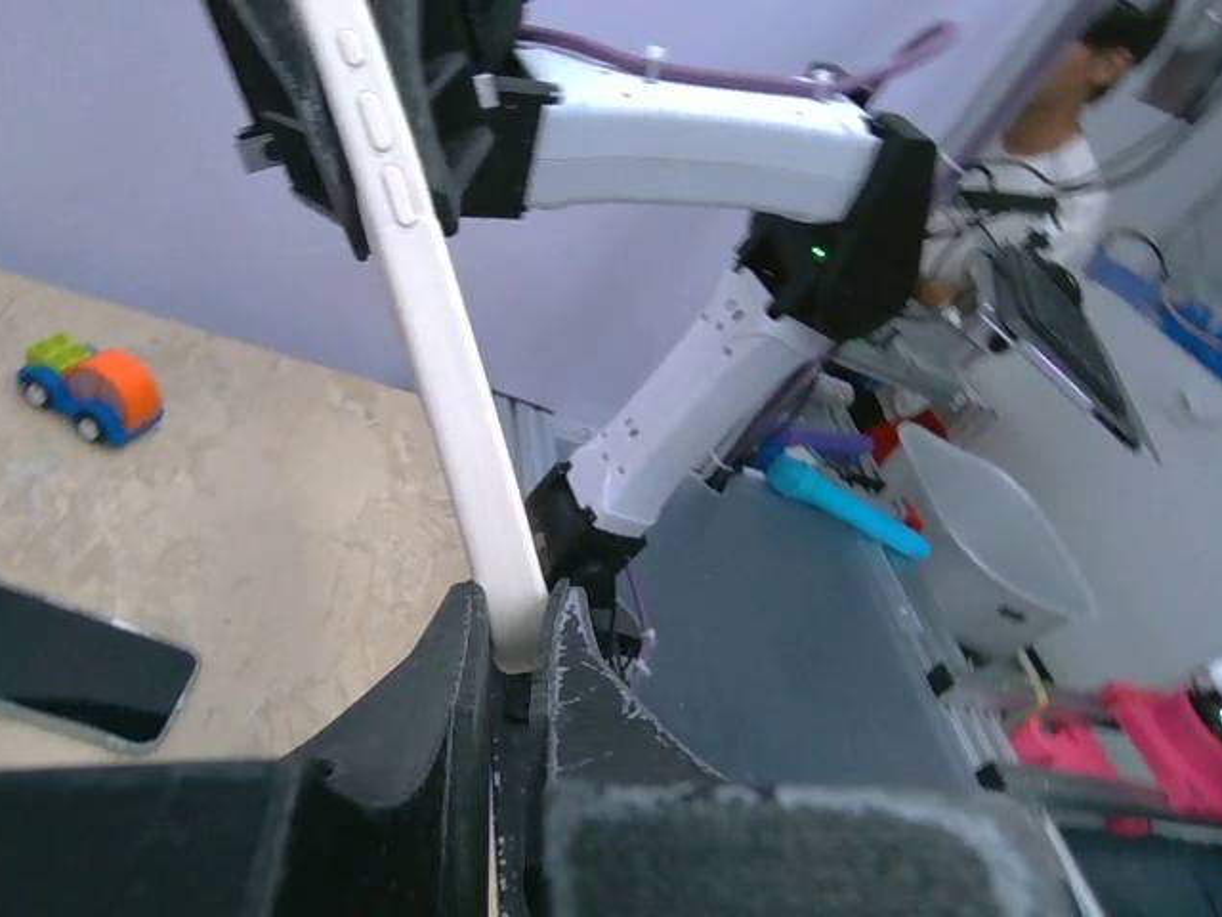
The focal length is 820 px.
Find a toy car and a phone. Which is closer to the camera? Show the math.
Toy car: at (94, 383), depth ~ 60.3 cm
Phone: at (2, 650), depth ~ 47.5 cm
Compare the depths: 47.5 < 60.3
Closer: phone
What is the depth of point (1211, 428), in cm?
222.2
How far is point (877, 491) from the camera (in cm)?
116.0
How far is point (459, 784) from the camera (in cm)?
7.4
